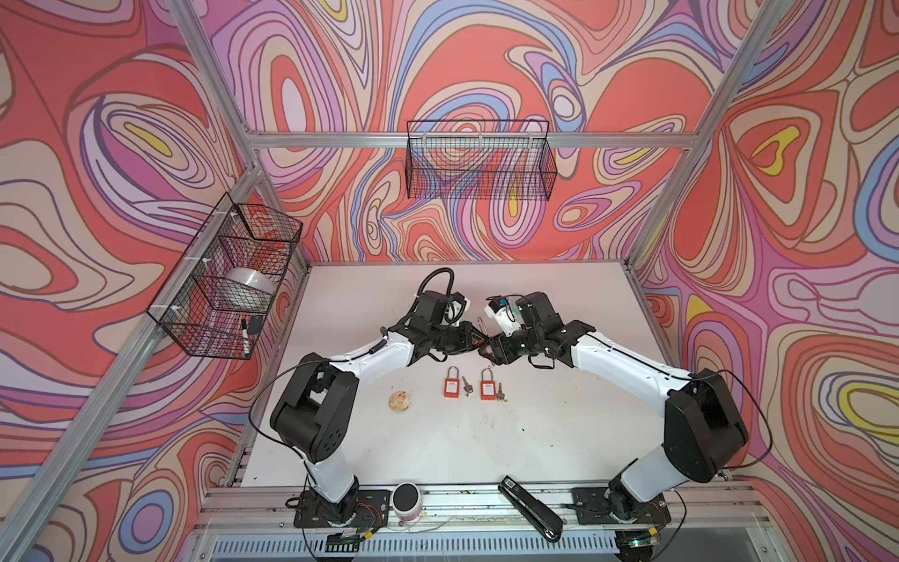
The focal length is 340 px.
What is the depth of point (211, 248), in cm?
74.1
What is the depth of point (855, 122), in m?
0.58
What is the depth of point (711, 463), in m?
0.44
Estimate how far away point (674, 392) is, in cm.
46.7
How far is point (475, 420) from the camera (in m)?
0.88
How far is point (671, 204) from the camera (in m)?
1.07
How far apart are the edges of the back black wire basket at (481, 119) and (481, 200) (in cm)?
23.8
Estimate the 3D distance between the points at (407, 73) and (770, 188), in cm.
85.7
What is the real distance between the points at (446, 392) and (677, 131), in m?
0.94
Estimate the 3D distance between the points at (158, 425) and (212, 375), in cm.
16.0
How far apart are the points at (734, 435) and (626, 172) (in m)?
0.81
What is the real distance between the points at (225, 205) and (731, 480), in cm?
139.4
